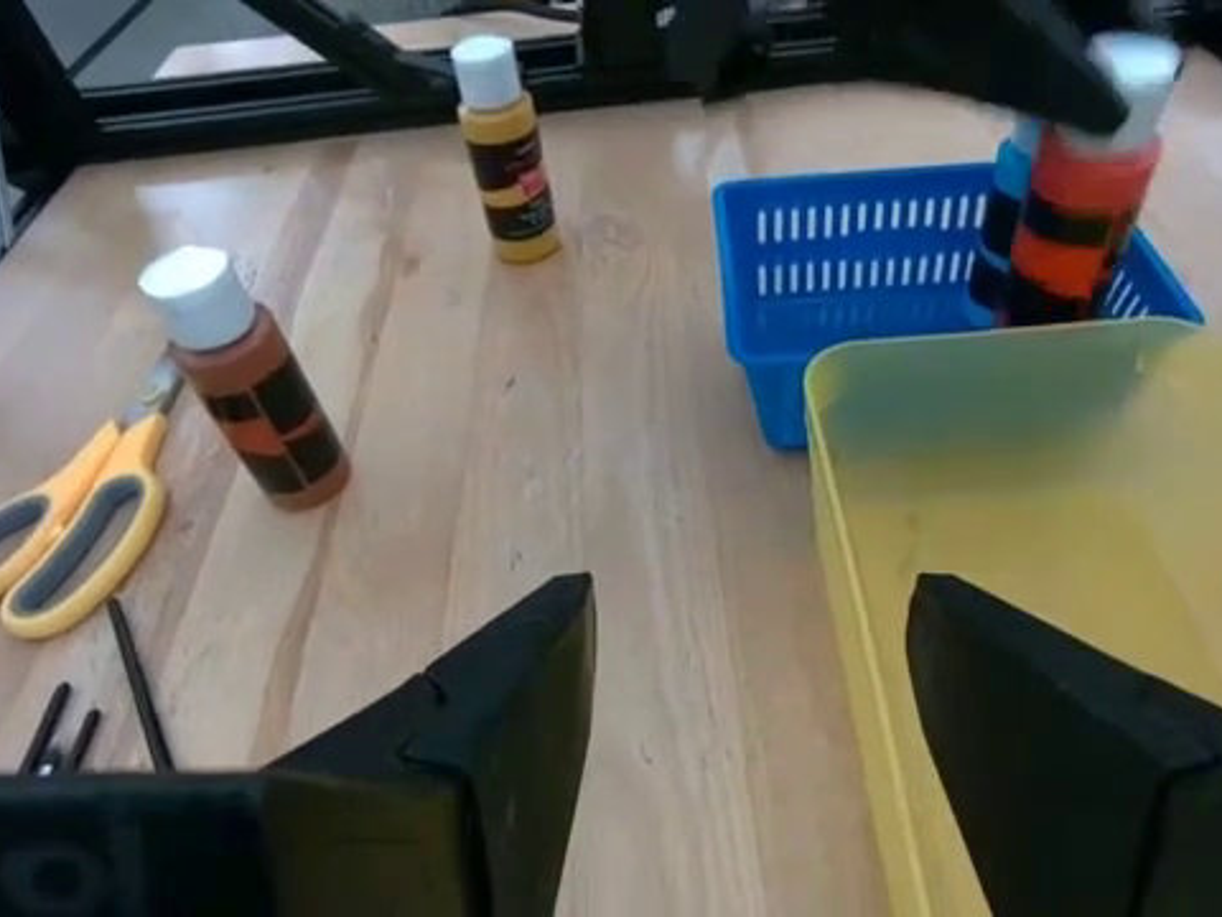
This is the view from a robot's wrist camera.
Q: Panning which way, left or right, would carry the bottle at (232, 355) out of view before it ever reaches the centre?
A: right
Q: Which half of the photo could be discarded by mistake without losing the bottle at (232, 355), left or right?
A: right
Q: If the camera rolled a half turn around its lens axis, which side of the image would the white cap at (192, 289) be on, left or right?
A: right
